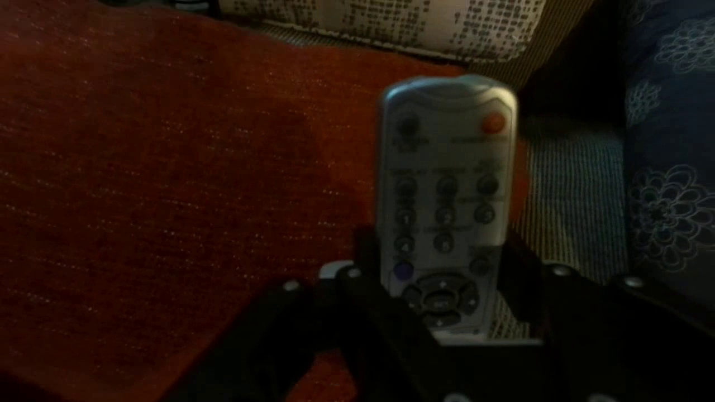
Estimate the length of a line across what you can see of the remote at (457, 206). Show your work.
Real size ≈ 4.7 cm
Opposite edges: (376, 203), (508, 209)
Size in pixels = √((508 - 376)² + (209 - 203)²) = 132 px
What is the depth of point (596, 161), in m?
0.512
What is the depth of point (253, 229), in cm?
27.4
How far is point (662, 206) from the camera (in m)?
0.368
